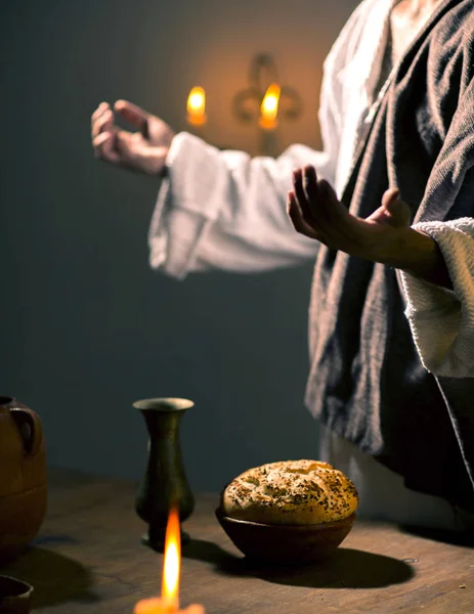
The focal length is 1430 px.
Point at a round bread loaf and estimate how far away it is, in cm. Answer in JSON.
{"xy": [291, 494], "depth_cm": 149.8}
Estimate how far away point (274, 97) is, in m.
2.376
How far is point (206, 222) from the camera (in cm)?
191.8
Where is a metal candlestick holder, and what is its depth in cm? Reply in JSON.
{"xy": [164, 470], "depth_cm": 161.9}
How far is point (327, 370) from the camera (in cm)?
172.2
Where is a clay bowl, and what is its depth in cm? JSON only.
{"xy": [286, 539], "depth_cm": 148.7}
